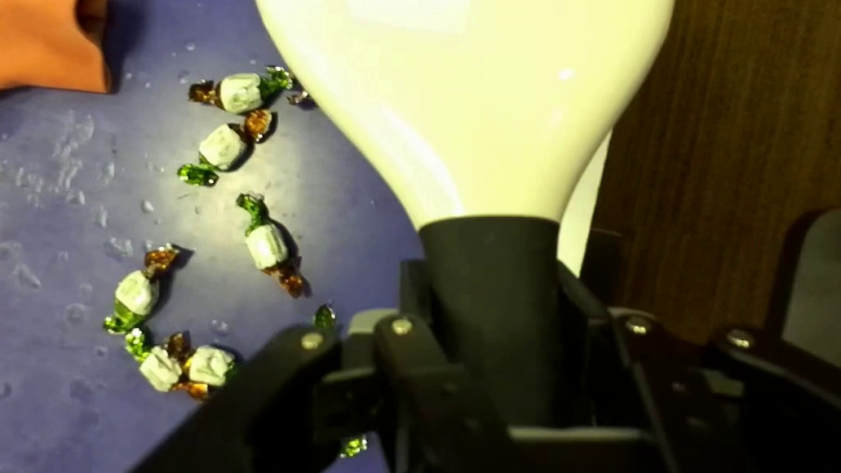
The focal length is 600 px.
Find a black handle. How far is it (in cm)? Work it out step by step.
Position in the image: (492, 319)
Opposite edges: (447, 328), (560, 317)
Size in pixels = √((560 − 447)² + (328 − 317)²) = 114 px
True size ≈ 2.7 cm
Depth = focal length × true size / size in pixels = 600 × 2.7 / 114 = 14.2 cm
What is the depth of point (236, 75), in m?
0.34
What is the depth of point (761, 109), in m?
1.00
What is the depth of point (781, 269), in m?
0.26
